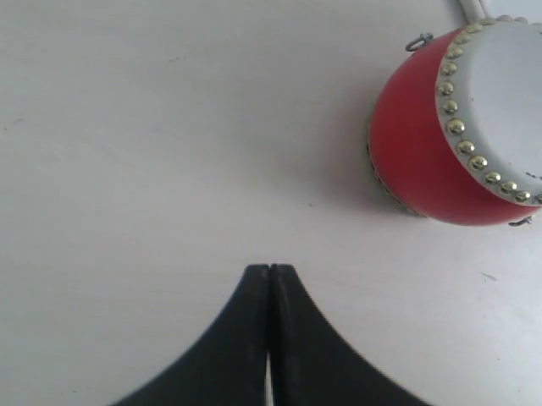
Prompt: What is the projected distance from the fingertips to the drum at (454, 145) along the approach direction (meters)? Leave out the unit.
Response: 0.136

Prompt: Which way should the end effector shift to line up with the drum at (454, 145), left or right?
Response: right

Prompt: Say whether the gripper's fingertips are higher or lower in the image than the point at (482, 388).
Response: higher

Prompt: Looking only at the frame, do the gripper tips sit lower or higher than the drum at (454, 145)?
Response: lower

